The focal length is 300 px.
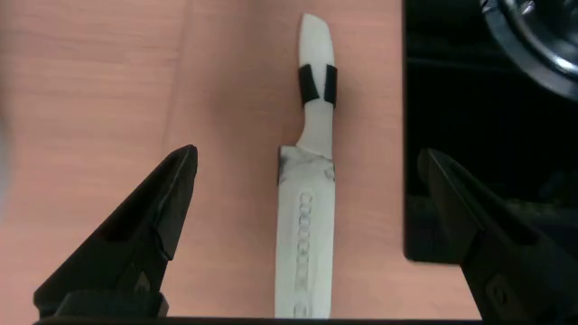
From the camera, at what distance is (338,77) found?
10.68 inches

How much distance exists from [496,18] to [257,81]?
0.234 metres

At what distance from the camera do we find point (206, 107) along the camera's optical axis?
0.264 metres

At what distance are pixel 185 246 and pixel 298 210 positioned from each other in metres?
0.093

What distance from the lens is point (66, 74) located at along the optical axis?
26.9 cm

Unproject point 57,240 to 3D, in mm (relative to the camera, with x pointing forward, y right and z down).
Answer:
(231, -181, 61)

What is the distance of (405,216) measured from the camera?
0.785ft

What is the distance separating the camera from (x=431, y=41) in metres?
0.275

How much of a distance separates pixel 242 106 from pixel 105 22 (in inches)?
6.31

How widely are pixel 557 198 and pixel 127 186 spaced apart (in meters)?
0.359

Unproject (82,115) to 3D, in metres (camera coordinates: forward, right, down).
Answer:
(0.259, -0.181, -0.043)

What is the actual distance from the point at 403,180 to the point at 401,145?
3.1 cm

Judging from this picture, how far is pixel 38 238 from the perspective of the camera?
0.758ft

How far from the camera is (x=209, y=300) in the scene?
0.222m

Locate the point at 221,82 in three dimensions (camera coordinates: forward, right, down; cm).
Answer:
(27.0, -6.0, -7.4)

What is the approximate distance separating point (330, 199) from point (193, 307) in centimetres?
13.1

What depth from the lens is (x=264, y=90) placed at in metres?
0.269

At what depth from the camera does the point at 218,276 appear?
0.743 ft
